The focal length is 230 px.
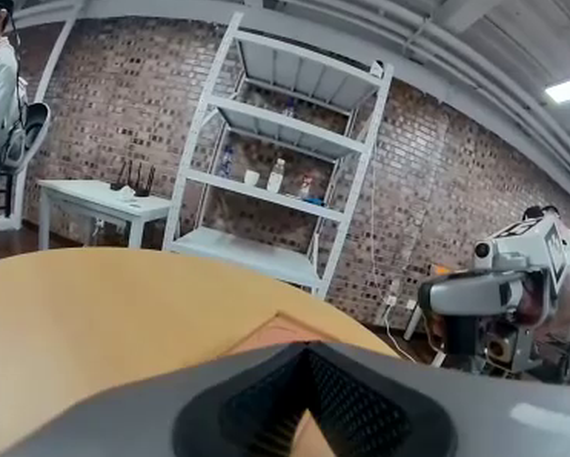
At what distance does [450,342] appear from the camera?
0.606ft

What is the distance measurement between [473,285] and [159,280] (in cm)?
68.7

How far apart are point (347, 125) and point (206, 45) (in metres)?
1.514

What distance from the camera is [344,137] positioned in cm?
123.9

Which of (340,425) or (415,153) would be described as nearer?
(340,425)

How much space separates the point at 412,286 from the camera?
2.195 m

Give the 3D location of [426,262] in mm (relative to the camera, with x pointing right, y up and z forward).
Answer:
(1470, -355, 2159)

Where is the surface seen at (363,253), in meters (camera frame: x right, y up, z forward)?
(0.744, -0.235, 2.120)

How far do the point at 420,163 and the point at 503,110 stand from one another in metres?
1.267

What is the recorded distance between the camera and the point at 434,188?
203.9 cm

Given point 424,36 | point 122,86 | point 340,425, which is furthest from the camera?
point 122,86

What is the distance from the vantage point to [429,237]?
2118mm

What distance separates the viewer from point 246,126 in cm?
172.4

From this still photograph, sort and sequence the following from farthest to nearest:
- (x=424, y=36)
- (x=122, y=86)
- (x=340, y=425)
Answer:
(x=122, y=86), (x=424, y=36), (x=340, y=425)

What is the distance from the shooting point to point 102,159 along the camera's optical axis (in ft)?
6.230

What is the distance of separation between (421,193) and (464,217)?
641 millimetres

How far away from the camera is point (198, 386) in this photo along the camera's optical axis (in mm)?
68

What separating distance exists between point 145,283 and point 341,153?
56.86 inches

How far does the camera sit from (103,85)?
1.793m

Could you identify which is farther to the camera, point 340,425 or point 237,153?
point 237,153

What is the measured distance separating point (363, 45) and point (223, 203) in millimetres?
1997

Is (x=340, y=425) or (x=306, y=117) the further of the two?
(x=306, y=117)

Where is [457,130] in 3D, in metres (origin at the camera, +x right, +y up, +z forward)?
(1.778, 1.037, 1.950)
